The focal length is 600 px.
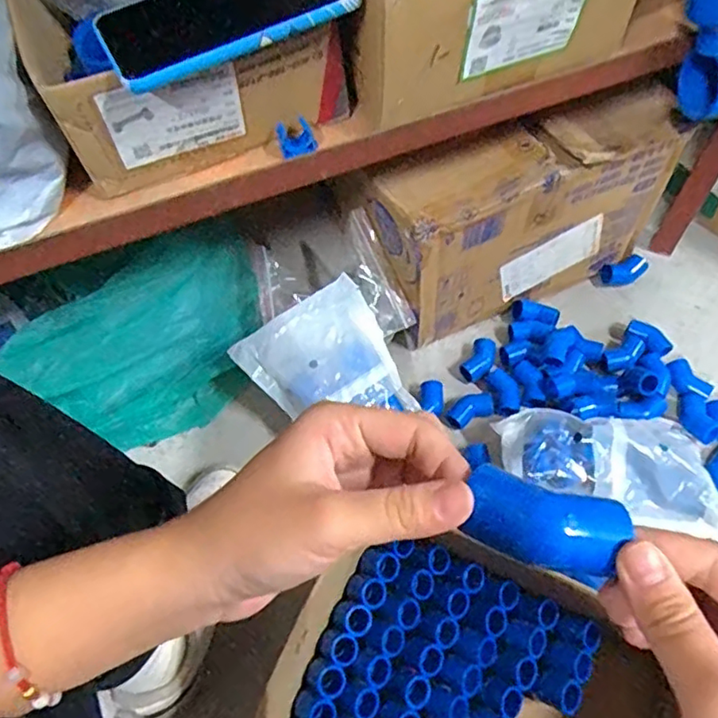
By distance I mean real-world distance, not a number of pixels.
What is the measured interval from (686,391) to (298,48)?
0.535 m

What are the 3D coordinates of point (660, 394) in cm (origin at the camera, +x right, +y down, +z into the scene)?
(32.9, 3.8, 65.5)

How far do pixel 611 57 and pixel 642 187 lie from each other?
19.8cm

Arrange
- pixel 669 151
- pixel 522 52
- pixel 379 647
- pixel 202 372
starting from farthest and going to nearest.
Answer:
pixel 202 372
pixel 669 151
pixel 379 647
pixel 522 52

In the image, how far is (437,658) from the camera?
1.750 ft

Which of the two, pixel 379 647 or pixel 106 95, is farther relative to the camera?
pixel 379 647

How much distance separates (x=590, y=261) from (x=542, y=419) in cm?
23.2

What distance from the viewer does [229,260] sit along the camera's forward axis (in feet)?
2.349

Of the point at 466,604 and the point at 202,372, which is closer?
the point at 466,604

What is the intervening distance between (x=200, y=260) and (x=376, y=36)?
0.368m

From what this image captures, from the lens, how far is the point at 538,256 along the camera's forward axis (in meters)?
0.672

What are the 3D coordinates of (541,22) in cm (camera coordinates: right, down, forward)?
(12.9, -23.7, 41.9)

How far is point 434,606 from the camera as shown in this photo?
1.806 feet

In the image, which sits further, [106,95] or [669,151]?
[669,151]

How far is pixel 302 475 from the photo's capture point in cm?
21.2

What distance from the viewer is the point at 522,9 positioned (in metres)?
0.402

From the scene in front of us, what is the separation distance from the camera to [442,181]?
576 mm

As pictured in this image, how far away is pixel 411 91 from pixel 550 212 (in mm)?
240

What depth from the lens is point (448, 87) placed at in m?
0.440

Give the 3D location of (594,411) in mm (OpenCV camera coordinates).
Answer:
(251, 56, 641)

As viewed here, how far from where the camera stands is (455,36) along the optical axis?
15.73 inches

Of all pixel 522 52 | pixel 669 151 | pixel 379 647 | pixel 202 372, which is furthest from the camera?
pixel 202 372

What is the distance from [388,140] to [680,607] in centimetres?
38.9
